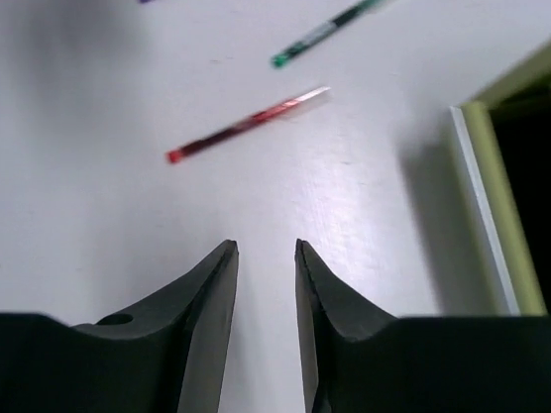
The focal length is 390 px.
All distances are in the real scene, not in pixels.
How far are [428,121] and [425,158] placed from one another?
0.033 metres

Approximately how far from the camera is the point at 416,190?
31.8 centimetres

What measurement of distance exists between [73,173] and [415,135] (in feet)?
0.928

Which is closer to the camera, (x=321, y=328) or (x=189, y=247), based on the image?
(x=321, y=328)

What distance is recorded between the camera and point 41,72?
32.4cm

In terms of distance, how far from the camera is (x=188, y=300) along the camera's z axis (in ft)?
0.291

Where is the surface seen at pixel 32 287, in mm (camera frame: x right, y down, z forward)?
(-190, 63, 303)

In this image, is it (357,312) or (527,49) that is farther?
(527,49)

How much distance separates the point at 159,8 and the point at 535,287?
1.163 ft

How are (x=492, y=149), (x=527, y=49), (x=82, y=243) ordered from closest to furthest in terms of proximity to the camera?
(x=492, y=149)
(x=82, y=243)
(x=527, y=49)

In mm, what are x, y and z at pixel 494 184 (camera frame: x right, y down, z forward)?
(136, -14, 237)

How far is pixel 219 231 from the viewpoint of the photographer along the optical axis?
0.311m

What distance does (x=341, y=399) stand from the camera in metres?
0.062

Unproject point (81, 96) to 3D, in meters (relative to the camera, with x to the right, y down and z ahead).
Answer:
(-0.161, -0.091, 0.322)

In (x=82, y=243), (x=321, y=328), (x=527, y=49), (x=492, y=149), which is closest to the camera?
(x=321, y=328)

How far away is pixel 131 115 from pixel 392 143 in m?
0.218

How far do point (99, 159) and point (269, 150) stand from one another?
0.138 m

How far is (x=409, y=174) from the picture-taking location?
31.9 centimetres

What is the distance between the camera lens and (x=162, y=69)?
1.070 ft

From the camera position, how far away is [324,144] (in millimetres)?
321

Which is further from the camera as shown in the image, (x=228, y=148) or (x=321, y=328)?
(x=228, y=148)

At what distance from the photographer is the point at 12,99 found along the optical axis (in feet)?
1.054

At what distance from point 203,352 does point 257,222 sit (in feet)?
0.728
